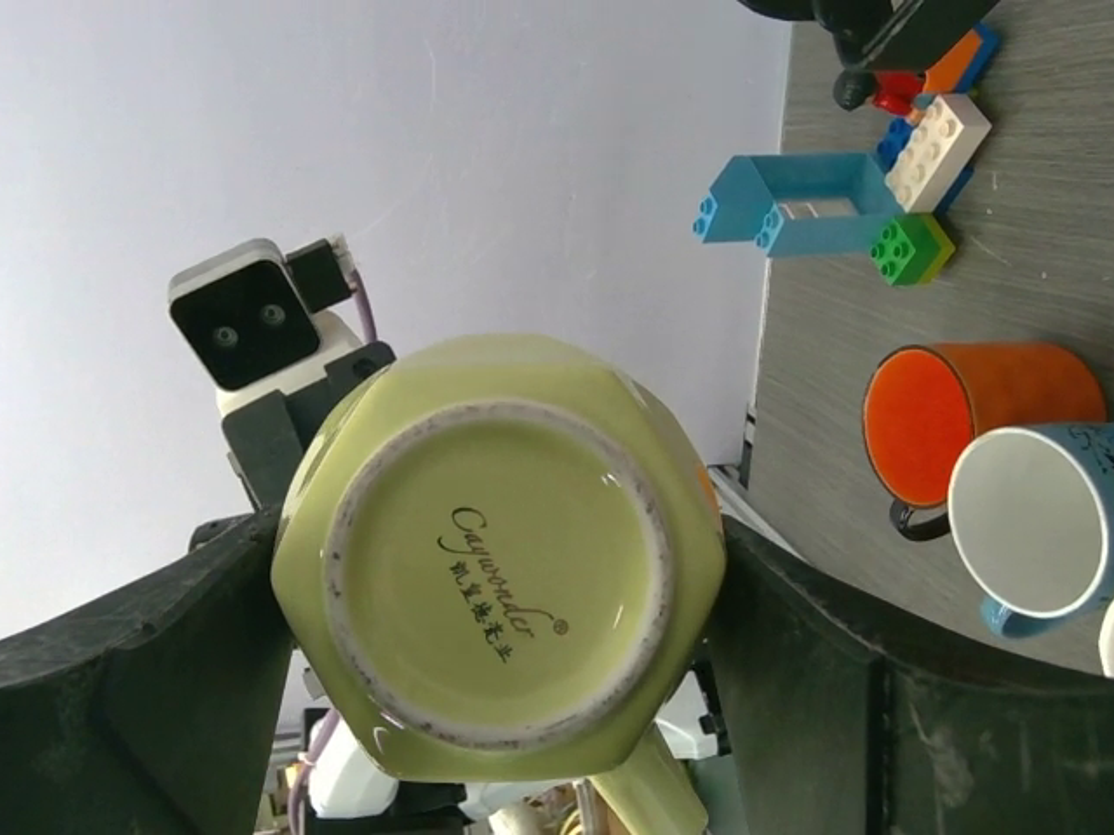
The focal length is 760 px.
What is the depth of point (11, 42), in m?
0.585
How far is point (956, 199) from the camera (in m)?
0.469
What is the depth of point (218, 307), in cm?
25.5
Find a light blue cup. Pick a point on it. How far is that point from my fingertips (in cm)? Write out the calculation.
Where the fingertips would meet: pixel (502, 518), depth ~ 14.9 cm
Light blue cup: pixel (1067, 512), depth ~ 32.1 cm
Forward = object depth - fingertip depth = 32.1 - 14.9 = 17.2 cm
Right of the fingertips ~ 24.0 cm
Down from the fingertips ~ 1.9 cm
Straight-line distance = sqrt(forward**2 + right**2 + down**2) = sqrt(17.2**2 + 24.0**2 + 1.9**2) = 29.6 cm
